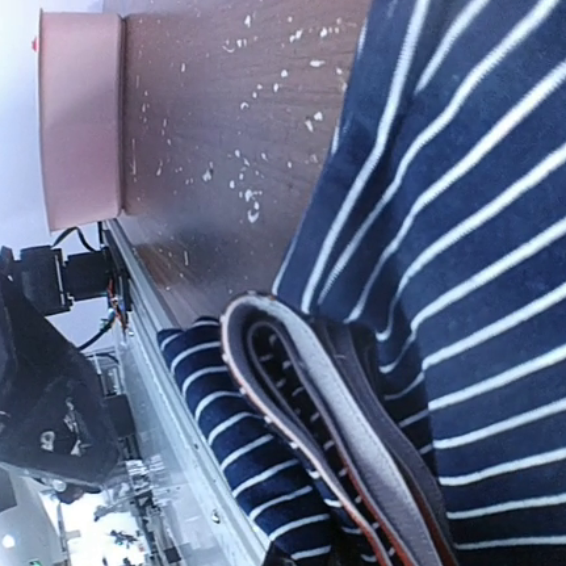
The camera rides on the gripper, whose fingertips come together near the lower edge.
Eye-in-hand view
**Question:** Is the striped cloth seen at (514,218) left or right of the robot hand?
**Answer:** Right

